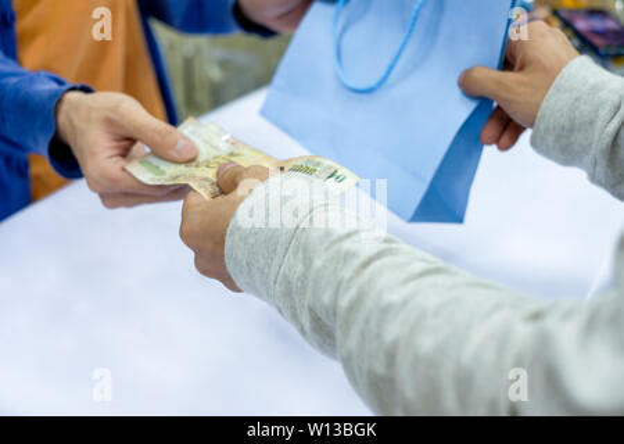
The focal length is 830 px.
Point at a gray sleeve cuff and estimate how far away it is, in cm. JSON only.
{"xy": [271, 229], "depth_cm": 45.5}
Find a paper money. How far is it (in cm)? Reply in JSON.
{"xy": [230, 153], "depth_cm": 60.4}
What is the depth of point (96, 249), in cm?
61.6
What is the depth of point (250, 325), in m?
0.566
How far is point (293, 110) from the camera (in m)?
0.655
